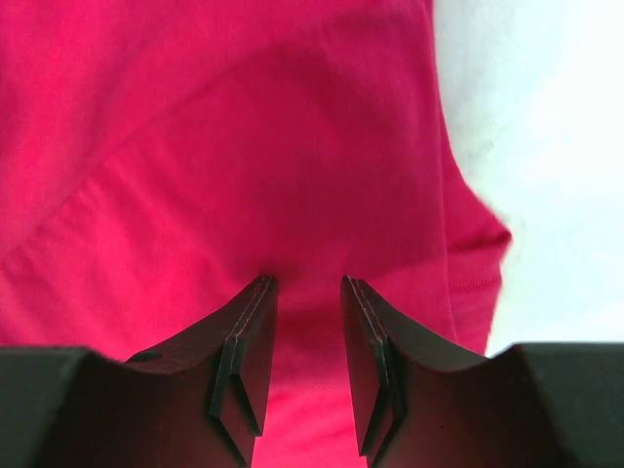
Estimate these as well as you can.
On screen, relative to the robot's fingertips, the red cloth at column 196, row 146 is higher.
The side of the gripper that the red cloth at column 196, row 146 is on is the left.
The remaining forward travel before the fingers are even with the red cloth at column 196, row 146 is 2.3 centimeters.
